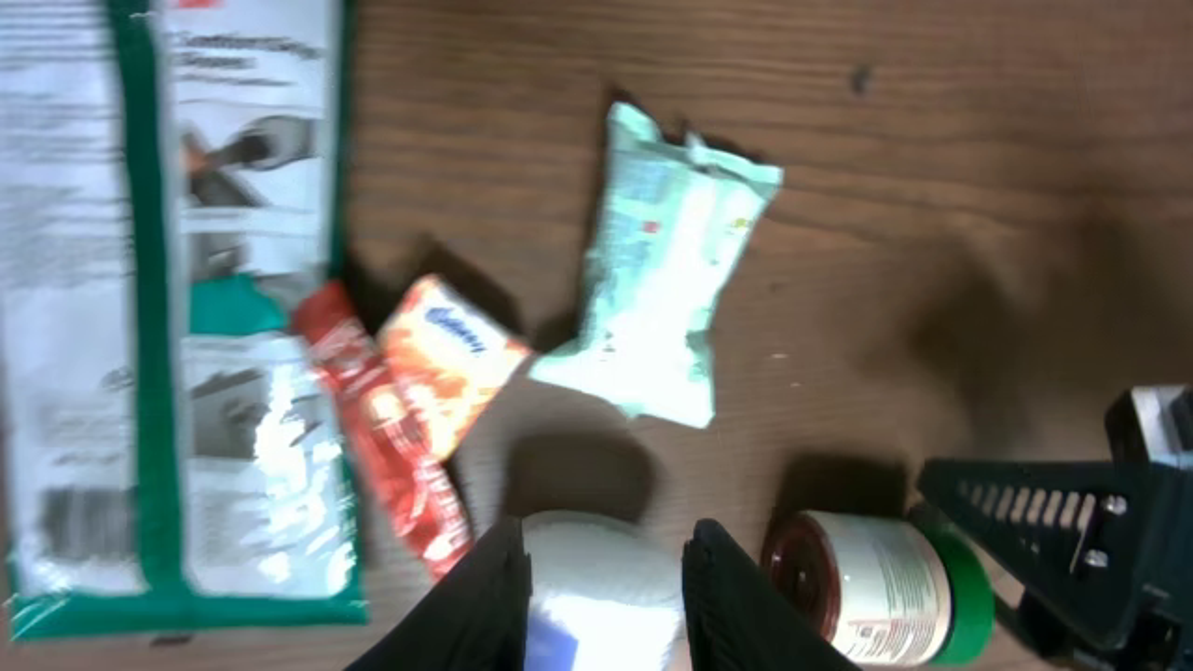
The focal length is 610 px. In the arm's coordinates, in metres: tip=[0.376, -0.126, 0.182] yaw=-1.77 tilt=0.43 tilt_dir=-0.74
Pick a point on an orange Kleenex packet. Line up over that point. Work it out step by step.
Orange Kleenex packet: at (453, 355)
Spot straight below the gripper: (507, 380)
Offset right in the image ≈ -0.023 m
Offset up in the image ≈ 0.012 m
Image right, in the arm's axes = (cos(yaw), sin(yaw)) = (cos(-1.77), sin(-1.77)) = (-0.198, -0.980)
Image up, in the arm's axes = (-sin(yaw), cos(yaw)) = (0.980, -0.198)
Move = offset right * image right + offset up * image up = -0.023 * (-0.198, -0.980) + 0.012 * (0.980, -0.198) = (0.016, 0.020) m
New position = tip + move = (0.376, -0.126) + (0.016, 0.020) = (0.392, -0.106) m
Length of the move = sqrt(0.016^2 + 0.020^2) = 0.026 m
Lined up to begin with (within 0.02 m)? 0.026 >= 0.02, so no
